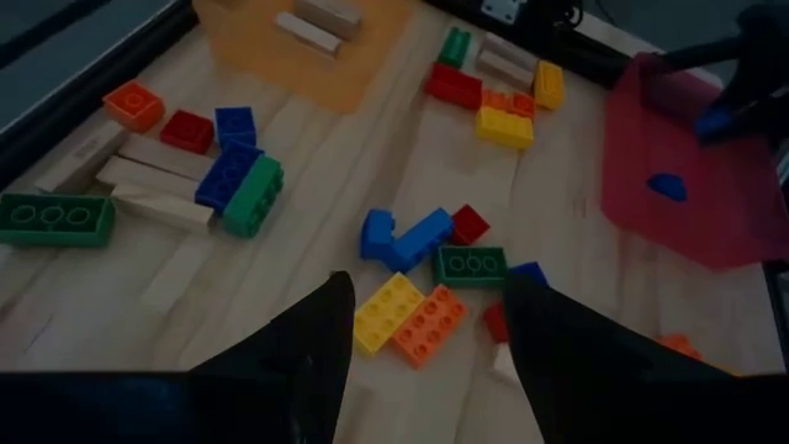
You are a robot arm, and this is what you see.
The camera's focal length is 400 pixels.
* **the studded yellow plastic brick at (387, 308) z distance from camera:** 0.31 m
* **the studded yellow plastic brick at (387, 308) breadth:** 0.03 m
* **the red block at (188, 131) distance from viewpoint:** 0.34 m
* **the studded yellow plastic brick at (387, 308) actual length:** 0.06 m
